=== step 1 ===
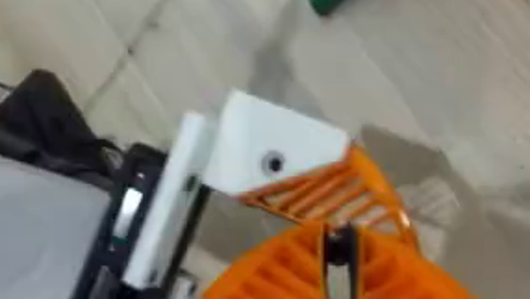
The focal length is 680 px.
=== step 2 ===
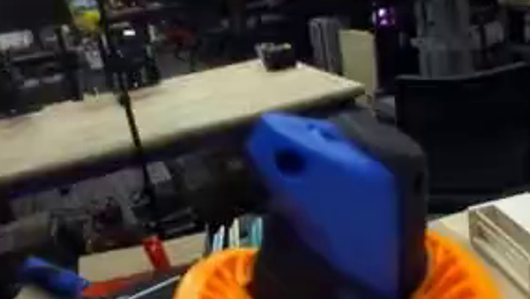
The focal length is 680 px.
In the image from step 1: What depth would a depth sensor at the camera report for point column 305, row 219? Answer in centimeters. 26.7
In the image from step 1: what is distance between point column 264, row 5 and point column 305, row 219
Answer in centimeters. 23.0
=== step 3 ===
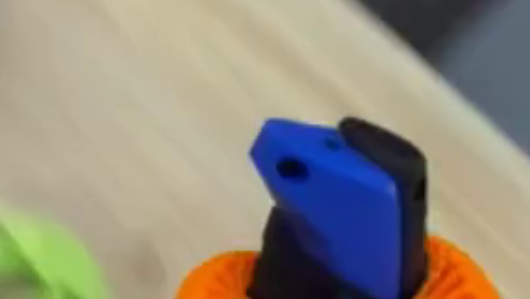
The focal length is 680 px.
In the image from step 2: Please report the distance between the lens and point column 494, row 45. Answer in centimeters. 444.4
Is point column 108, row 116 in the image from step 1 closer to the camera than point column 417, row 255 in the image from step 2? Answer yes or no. no
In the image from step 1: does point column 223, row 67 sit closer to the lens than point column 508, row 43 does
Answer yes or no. no
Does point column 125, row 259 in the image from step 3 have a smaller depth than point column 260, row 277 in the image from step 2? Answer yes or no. no
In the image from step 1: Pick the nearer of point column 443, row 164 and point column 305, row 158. point column 305, row 158
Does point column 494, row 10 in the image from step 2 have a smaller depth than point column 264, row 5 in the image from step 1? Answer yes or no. no
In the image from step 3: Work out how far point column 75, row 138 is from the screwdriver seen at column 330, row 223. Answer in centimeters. 26.4
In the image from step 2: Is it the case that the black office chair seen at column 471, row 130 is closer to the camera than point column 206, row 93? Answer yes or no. yes
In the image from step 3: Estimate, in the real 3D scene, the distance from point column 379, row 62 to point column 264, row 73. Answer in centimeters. 10.3
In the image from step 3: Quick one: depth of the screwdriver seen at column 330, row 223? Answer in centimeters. 16.3
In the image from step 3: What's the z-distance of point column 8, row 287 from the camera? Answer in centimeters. 33.5
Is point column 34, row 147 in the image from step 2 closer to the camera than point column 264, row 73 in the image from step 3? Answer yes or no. no
